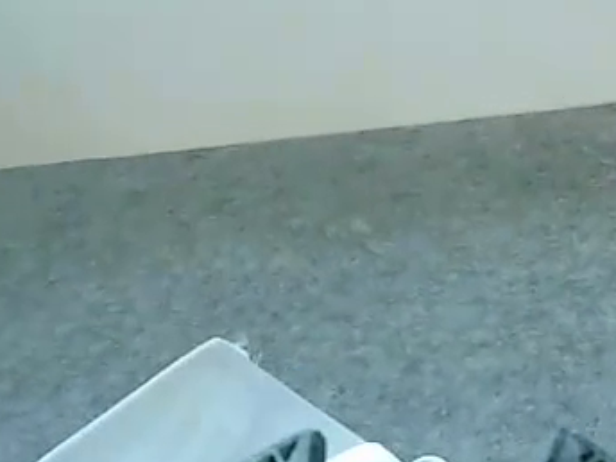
Q: Determine whether the spot at x=108, y=51 is positioned farther from the camera than the spot at x=326, y=233.
(A) No
(B) Yes
A: (B)
Q: Determine whether the spot at x=398, y=296 is positioned farther from the camera than the spot at x=407, y=115.
(A) No
(B) Yes
A: (A)
Q: Determine whether the spot at x=437, y=448 is positioned farther from the camera than the spot at x=29, y=342.
(A) No
(B) Yes
A: (A)
Q: Could you estimate how far the spot at x=480, y=56 is from the camera?
(A) 11.3 in
(B) 17.6 in
A: (B)
Q: Can you measure the spot at x=407, y=115 to the spot at x=480, y=56?
(A) 0.5 in
(B) 1.0 in
(C) 2.2 in
(D) 0.2 in
A: (C)
Q: Work out how far the spot at x=29, y=342 is from the spot at x=108, y=51.
(A) 15.3 in
(B) 33.5 in
(C) 73.3 in
(D) 7.0 in
A: (D)
